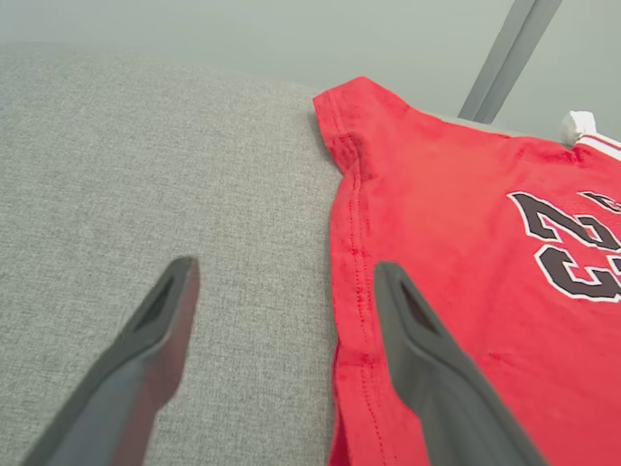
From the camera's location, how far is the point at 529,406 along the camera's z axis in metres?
0.200

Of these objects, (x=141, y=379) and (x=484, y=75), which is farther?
(x=484, y=75)

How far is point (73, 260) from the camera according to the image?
197mm

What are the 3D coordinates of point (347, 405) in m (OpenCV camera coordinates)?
(0.014, 0.066, 0.167)

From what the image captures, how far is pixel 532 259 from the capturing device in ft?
0.900

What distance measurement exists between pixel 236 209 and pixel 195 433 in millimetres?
126

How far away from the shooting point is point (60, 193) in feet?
0.744

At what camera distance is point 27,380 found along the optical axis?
15.4 centimetres

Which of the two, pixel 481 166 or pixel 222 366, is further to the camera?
pixel 481 166

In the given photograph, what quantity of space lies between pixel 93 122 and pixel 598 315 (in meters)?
0.326

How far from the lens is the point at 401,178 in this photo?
12.01 inches

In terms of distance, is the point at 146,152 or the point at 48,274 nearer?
the point at 48,274

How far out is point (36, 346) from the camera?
6.46 inches

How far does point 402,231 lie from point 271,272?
0.087 meters

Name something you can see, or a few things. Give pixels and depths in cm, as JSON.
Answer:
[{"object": "garment", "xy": [507, 321], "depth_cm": 23.3}]

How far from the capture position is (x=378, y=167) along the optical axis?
10.96 inches

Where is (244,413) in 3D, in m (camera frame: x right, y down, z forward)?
(-0.026, 0.070, 0.168)

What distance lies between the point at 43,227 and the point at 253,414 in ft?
0.453
